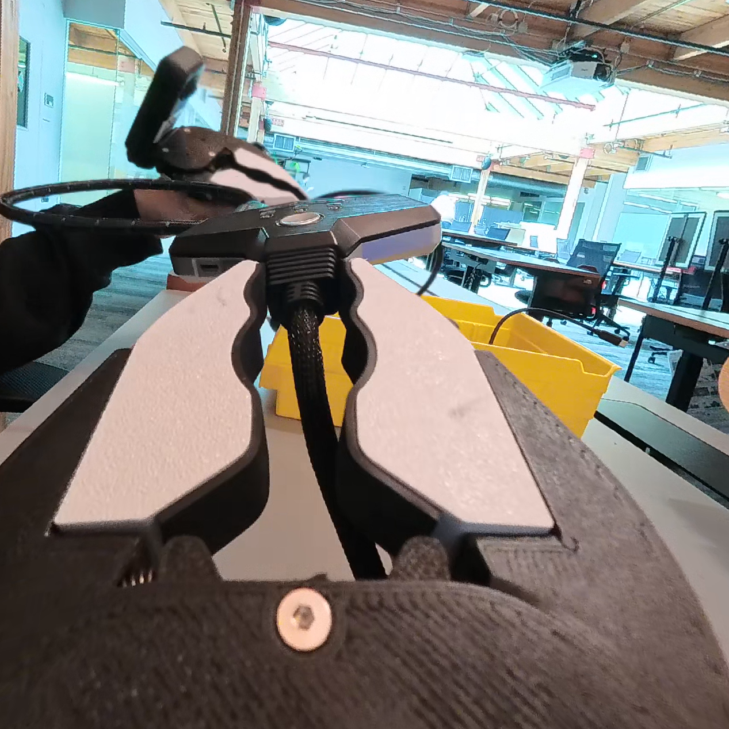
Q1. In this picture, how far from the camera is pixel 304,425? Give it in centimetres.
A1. 11.7 cm

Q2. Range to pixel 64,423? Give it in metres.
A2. 0.073 m

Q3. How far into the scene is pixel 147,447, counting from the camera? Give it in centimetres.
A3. 7.2 cm

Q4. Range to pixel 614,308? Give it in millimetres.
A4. 5157 mm

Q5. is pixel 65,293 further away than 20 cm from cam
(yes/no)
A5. yes

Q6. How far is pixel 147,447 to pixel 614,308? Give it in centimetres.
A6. 572.4 cm

